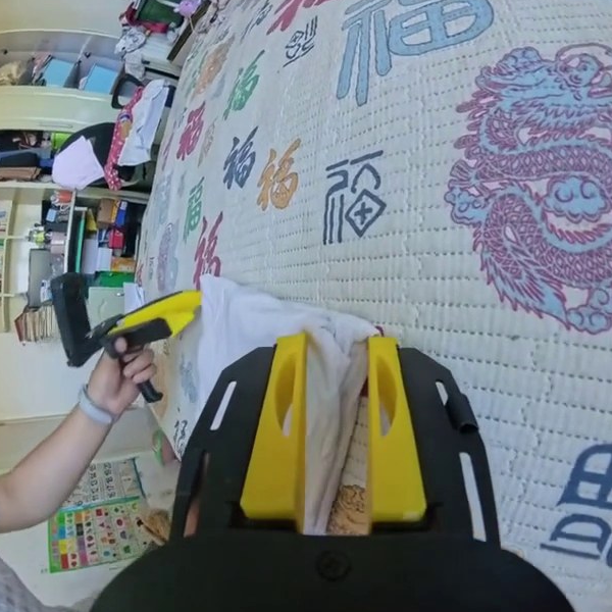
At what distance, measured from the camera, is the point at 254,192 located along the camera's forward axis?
27.4 centimetres

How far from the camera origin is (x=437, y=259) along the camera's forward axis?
0.436 ft

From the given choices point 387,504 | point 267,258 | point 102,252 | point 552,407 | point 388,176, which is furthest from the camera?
point 102,252

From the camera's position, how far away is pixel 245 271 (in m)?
0.278

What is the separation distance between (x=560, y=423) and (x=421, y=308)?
0.086 meters

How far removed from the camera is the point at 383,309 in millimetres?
157

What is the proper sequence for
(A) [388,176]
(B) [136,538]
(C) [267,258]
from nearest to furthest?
1. (A) [388,176]
2. (C) [267,258]
3. (B) [136,538]

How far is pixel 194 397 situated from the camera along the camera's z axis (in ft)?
1.259

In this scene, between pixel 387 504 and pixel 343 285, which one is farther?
pixel 343 285

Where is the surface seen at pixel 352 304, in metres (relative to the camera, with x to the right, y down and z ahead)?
(0.028, -0.001, 0.174)

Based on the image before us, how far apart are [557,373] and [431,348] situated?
0.201ft

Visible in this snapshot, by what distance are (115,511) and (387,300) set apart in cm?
196.0

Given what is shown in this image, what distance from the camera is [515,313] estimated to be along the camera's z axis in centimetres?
10.2

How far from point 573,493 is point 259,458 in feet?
0.439

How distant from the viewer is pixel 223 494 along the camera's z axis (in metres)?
0.058

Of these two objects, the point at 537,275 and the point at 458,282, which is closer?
the point at 537,275

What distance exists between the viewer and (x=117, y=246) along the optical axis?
223.7 cm

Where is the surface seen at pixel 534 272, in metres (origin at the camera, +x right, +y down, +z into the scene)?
(0.096, -0.017, 0.097)

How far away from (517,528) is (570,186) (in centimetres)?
16.2

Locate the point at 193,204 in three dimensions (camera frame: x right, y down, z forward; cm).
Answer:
(-18.1, -16.3, 43.2)

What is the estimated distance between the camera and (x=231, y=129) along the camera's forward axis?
1.116ft

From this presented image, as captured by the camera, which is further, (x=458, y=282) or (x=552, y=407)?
(x=458, y=282)
